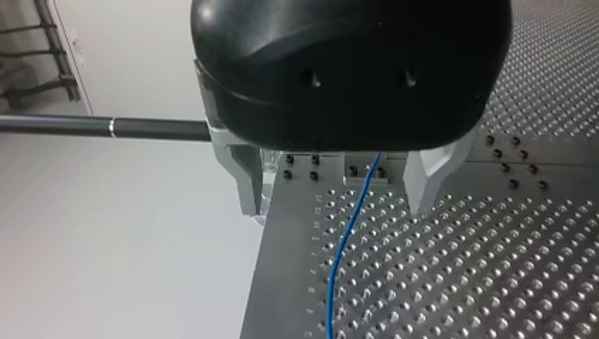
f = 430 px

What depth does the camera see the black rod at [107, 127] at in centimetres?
About 62.0 centimetres
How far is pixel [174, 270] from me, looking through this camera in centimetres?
About 119.6 centimetres
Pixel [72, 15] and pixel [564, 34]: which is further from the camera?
Pixel [72, 15]
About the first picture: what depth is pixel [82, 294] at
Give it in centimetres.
About 112.0 centimetres
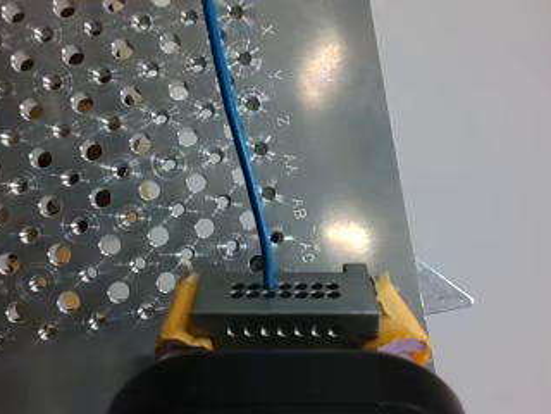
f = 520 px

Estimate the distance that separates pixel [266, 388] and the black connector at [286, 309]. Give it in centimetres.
About 3.5 centimetres
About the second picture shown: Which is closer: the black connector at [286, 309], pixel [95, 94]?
The black connector at [286, 309]
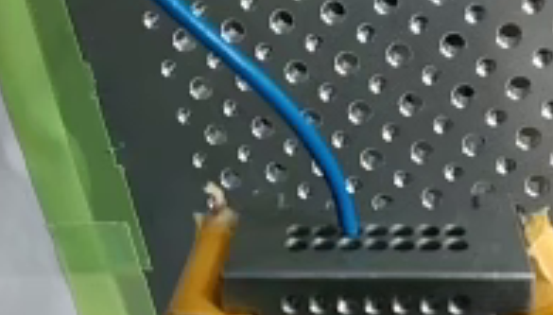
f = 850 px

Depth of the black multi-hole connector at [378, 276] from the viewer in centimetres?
About 11.2 centimetres
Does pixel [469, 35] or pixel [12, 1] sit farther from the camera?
Pixel [12, 1]
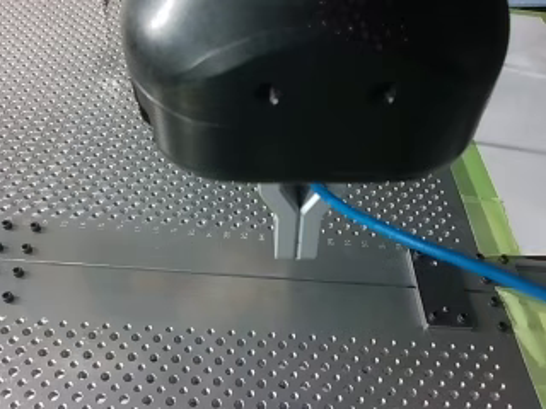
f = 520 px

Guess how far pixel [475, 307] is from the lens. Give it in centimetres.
About 55.6 centimetres
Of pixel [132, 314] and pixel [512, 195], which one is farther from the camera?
Pixel [512, 195]
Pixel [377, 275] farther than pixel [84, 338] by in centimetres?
About 9.3 centimetres
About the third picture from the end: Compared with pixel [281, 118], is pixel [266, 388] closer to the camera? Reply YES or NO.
YES
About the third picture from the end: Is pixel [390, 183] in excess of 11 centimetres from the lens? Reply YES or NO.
YES
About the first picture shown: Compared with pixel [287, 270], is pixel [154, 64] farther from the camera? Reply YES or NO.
YES
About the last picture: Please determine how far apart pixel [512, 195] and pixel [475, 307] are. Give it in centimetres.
About 20.4 centimetres
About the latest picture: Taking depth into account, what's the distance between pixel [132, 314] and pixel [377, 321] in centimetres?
About 24.7 centimetres
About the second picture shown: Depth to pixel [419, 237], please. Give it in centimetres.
About 25.7 centimetres
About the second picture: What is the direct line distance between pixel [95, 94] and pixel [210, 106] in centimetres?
About 4.8 centimetres
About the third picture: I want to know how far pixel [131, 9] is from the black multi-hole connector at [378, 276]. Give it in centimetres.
About 23.7 centimetres
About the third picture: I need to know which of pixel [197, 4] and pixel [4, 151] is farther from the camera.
Pixel [4, 151]
